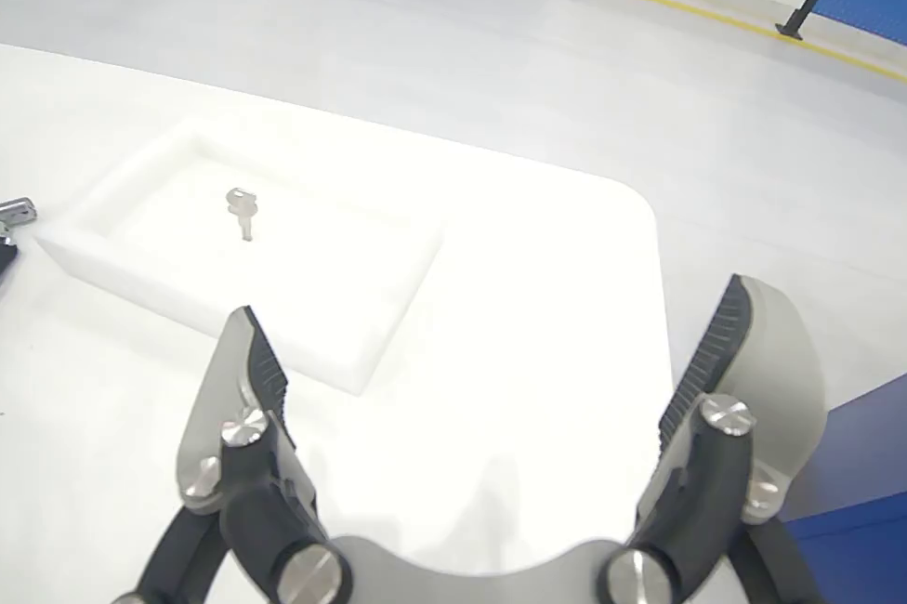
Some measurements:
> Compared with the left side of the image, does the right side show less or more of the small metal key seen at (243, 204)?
less
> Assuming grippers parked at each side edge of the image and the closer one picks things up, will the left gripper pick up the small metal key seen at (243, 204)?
yes
